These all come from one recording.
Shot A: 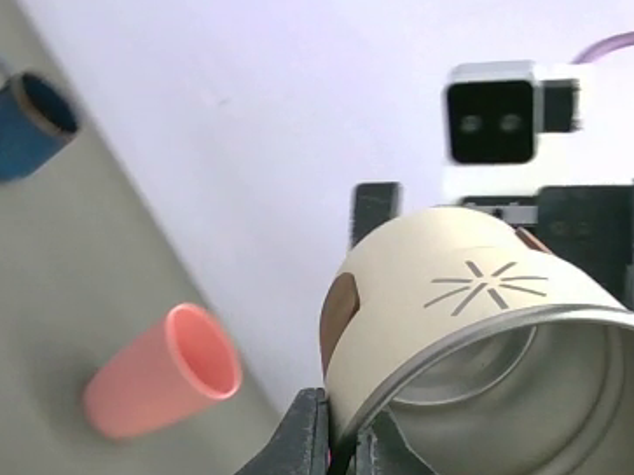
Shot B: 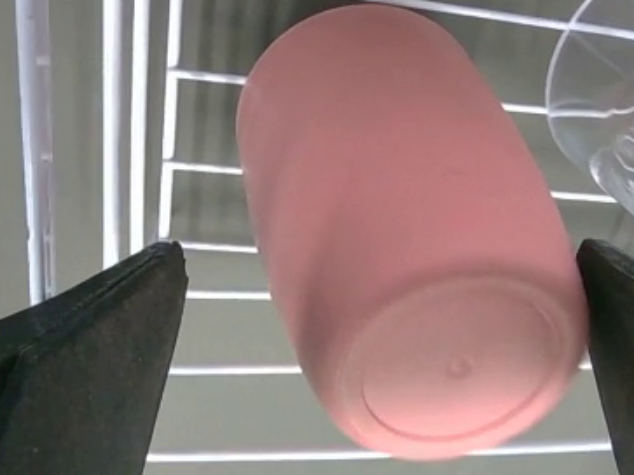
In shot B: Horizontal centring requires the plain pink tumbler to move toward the left.
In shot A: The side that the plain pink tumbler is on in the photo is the left.
